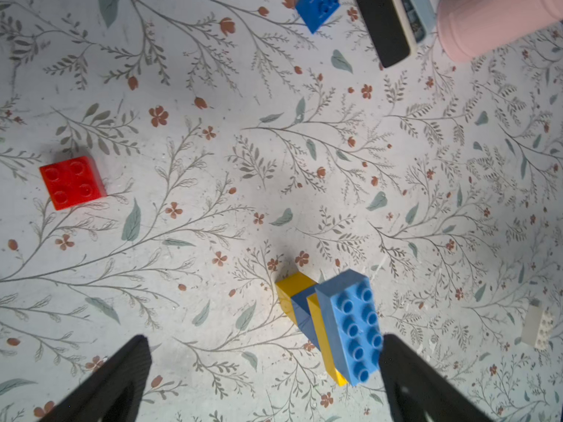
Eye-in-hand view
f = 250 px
The estimated depth of the blue block seen at (345, 296) from the camera is 16.1cm.
A gripper closing on the blue block seen at (345, 296) needs an opening of about 3.5cm.
